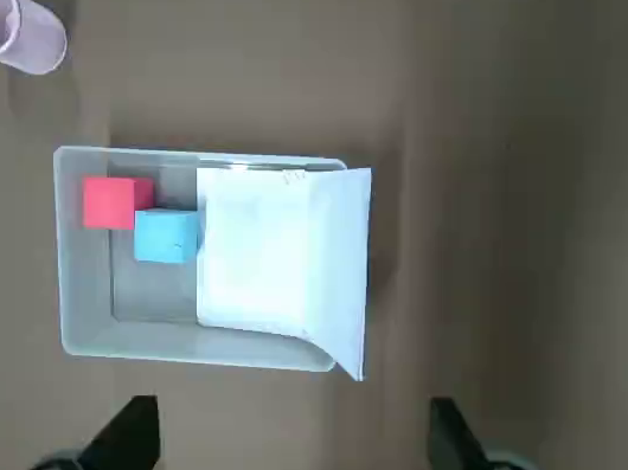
**Checking: how far is point <436, 329> from my camera right now? Tell me briefly.**
It's 61.4 centimetres away.

**camera to point <533, 263> distance pls
Tell me briefly.**
Depth: 59.7 centimetres.

**please estimate depth for point <361, 443>
Tell me briefly.**
63.9 centimetres or so.

**Estimate how far from the lens point <95, 262> is. Tell me briefly.**
Approximately 58.4 centimetres.

**So how far away from us is point <411, 223> in this picture? Tell me briefly.**
59.8 centimetres from the camera.

**Camera distance of point <549, 26>? Tell me briefly.**
56.1 centimetres or so.

